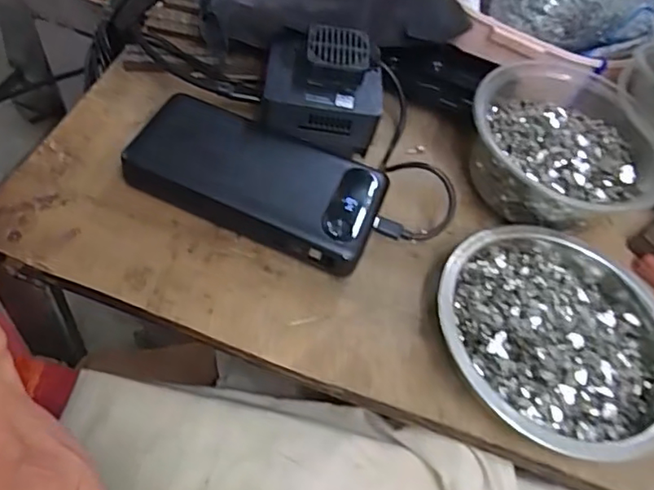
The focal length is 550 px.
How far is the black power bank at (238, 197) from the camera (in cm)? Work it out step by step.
Opposite edges: (138, 132), (371, 230)
Actual size ≈ 15.8 cm
Apparent size = √((371 - 138)² + (230 - 132)²) = 253 px
Distance = focal length · actual size / apparent size = 550 · 15.8 / 253 = 34.3 cm
